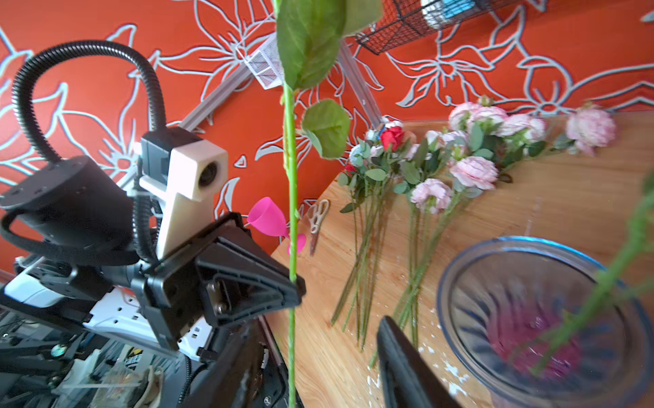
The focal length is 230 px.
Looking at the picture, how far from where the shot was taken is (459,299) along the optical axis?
188 millimetres

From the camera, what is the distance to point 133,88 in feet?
1.705

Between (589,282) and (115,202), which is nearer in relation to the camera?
(589,282)

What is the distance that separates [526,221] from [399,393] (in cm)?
45.0

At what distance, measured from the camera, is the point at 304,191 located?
2.753 ft

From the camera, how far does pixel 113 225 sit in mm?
199

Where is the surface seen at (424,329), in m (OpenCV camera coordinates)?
(0.158, 0.188, 0.382)

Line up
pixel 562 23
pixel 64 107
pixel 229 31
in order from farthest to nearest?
1. pixel 229 31
2. pixel 64 107
3. pixel 562 23

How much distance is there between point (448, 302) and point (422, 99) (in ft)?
2.246

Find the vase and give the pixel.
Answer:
(532, 319)

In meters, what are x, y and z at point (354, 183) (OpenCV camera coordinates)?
(0.080, -0.057, 0.686)

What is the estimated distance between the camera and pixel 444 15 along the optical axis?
373 mm

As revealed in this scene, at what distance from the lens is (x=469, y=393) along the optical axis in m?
0.308

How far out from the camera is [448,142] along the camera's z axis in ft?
1.766

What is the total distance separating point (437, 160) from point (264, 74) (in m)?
0.489

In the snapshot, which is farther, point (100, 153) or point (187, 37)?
point (187, 37)

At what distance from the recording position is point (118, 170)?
53.9 centimetres

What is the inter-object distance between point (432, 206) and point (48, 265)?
569 mm
